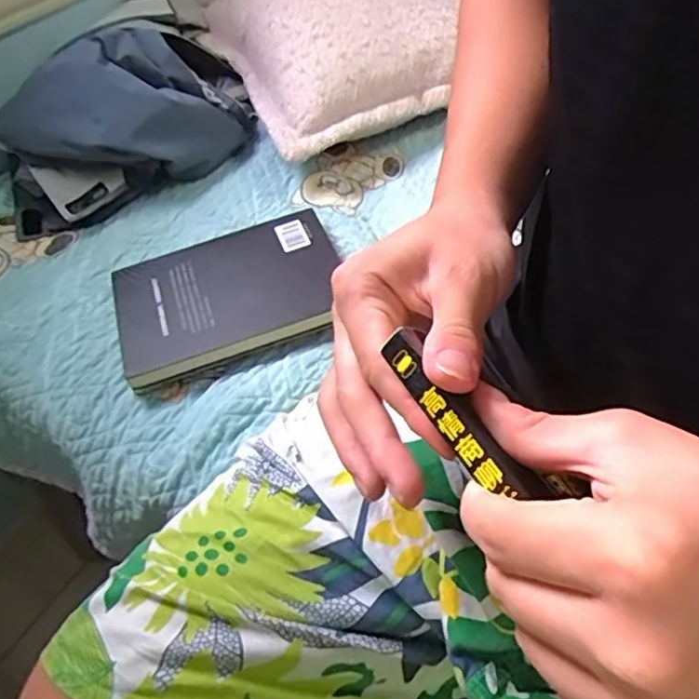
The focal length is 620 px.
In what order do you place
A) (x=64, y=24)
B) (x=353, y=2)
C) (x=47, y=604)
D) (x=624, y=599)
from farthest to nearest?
(x=47, y=604) → (x=64, y=24) → (x=353, y=2) → (x=624, y=599)

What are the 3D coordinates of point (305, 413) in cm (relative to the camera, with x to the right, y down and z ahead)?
(-2.8, 4.1, 40.2)

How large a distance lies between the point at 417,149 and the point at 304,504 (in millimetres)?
528

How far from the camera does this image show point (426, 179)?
0.703 metres

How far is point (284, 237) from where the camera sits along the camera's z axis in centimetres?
61.5

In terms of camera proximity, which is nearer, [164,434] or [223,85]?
[164,434]

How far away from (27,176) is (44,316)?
22.2 cm

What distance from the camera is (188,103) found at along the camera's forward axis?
2.371 ft

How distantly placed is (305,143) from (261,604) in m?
0.480

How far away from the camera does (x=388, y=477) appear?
0.237 meters

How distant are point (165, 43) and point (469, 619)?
710 millimetres

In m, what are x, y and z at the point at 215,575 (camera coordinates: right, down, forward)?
(-0.072, 0.121, 0.343)

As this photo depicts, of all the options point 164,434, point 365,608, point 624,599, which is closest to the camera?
point 624,599

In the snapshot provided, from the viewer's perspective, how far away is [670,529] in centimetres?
14.7

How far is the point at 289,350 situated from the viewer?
55.9cm

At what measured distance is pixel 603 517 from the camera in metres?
0.156

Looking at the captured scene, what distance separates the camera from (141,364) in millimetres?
531

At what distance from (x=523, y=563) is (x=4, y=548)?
111.7 centimetres

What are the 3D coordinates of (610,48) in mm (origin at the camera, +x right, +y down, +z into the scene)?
(88, -101, 200)

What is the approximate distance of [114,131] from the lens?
0.677 metres

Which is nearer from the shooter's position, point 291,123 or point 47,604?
point 291,123

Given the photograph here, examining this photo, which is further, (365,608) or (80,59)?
(80,59)

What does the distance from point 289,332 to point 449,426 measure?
1.107 ft
